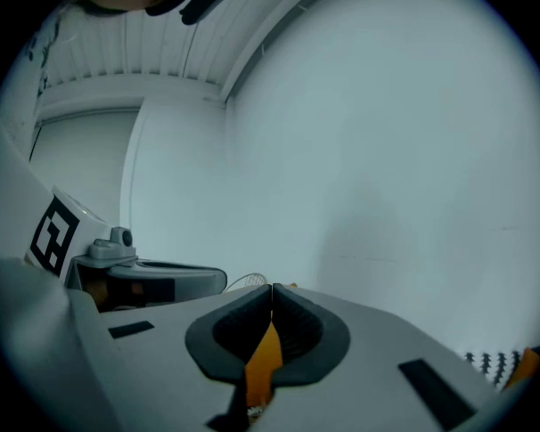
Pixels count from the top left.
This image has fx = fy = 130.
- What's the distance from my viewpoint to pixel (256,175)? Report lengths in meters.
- About 0.96 m.
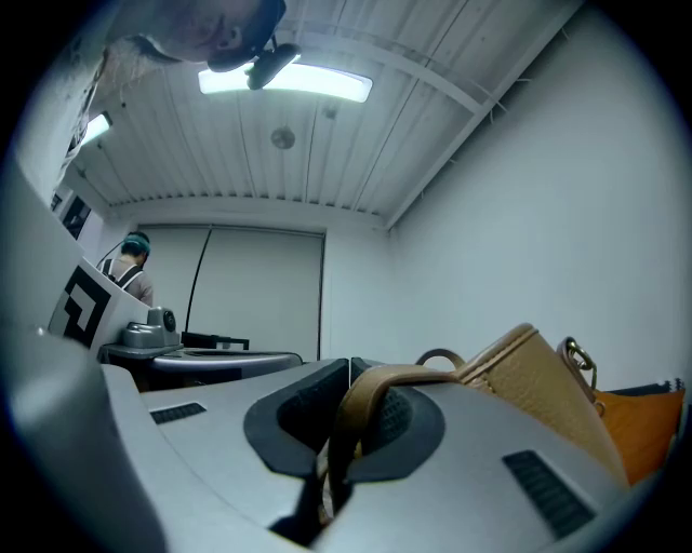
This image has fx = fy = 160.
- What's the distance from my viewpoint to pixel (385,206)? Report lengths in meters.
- About 2.25 m.
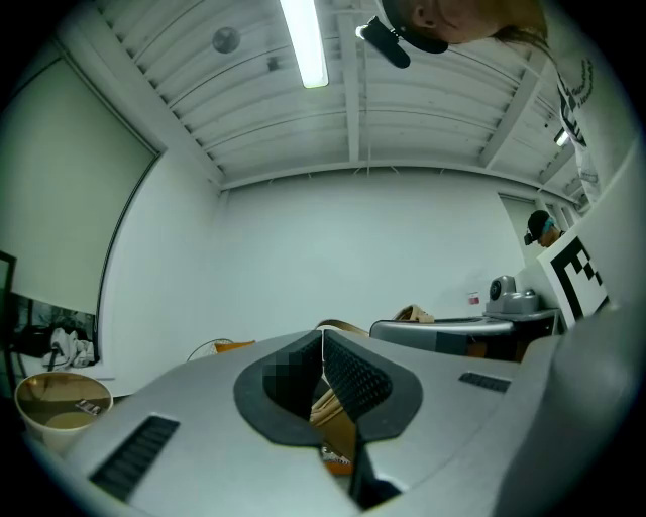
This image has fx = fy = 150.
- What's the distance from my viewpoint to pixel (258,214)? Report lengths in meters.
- About 1.78 m.
